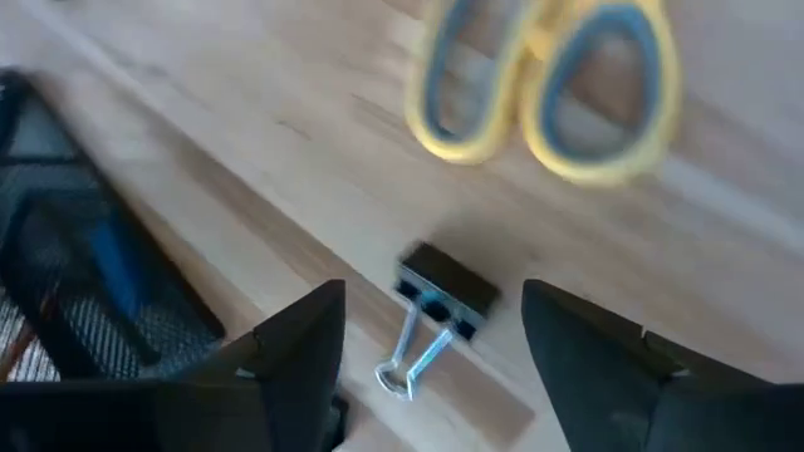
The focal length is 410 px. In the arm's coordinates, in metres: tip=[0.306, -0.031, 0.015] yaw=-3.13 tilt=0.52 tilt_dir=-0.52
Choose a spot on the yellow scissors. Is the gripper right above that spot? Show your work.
Yellow scissors: pixel (554, 30)
Spot straight below the gripper: (473, 279)
Gap right in the picture ≈ 0.024 m
Gap up in the picture ≈ 0.075 m
Picture right, in the arm's axes = (cos(yaw), sin(yaw)) = (cos(-3.13), sin(-3.13)) = (-1.000, -0.012)
Picture up, in the arm's axes = (-sin(yaw), cos(yaw)) = (0.012, -1.000)
Move = gap right · picture right + gap up · picture up = 0.024 · (-1.000, -0.012) + 0.075 · (0.012, -1.000) = (-0.023, -0.075) m
New position = tip + move = (0.306, -0.031) + (-0.023, -0.075) = (0.283, -0.106) m
Distance to move = √((-0.023)² + (-0.075)²) = 0.078 m
Lined up (within 0.02 m)? 0.078 ≥ 0.02, so no
